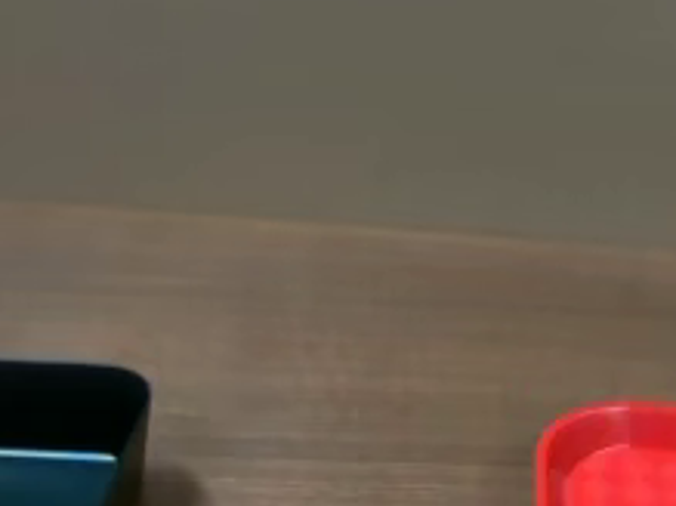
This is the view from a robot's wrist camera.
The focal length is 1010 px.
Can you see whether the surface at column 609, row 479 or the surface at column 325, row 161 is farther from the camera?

The surface at column 325, row 161.

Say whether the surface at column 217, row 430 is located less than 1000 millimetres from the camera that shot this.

Yep.

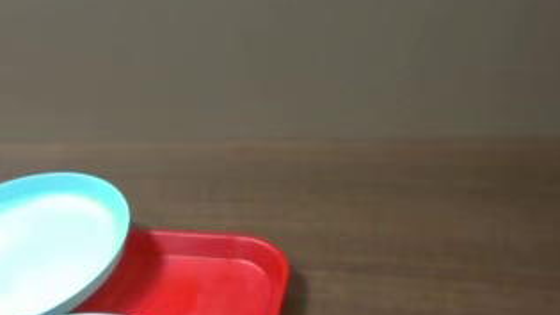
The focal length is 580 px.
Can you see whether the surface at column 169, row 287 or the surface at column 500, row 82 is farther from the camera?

The surface at column 500, row 82.

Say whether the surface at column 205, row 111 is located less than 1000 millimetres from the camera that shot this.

Yep.

